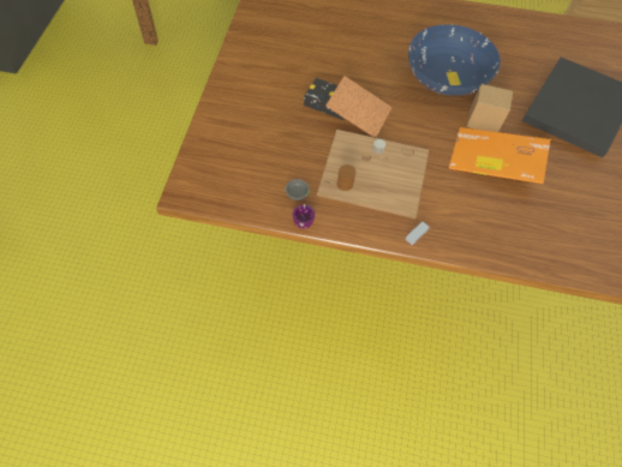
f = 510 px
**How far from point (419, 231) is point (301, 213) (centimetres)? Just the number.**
24.8

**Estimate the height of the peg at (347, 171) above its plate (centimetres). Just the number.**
4.5

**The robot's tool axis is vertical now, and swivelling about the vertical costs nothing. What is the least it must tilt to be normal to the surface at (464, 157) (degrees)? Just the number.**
10

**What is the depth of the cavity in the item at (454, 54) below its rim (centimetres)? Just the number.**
5.7

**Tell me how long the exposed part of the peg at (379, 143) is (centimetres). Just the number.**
1.8

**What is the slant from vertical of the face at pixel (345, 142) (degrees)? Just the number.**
90

